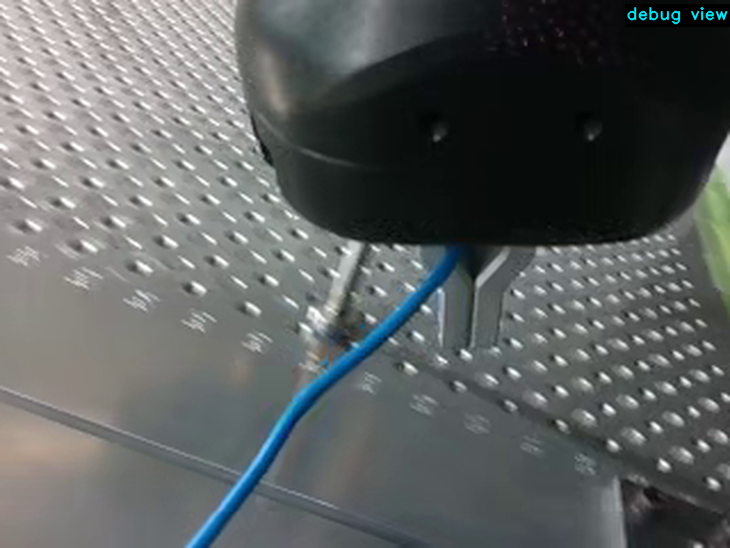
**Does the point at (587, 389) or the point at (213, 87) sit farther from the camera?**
point at (213, 87)

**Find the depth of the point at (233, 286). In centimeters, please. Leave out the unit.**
25.7

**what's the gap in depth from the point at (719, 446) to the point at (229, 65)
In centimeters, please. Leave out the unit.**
17.3

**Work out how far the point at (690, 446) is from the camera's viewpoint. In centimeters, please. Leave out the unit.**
25.7

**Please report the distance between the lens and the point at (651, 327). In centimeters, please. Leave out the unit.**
32.4

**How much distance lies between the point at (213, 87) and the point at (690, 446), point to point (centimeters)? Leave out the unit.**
30.4

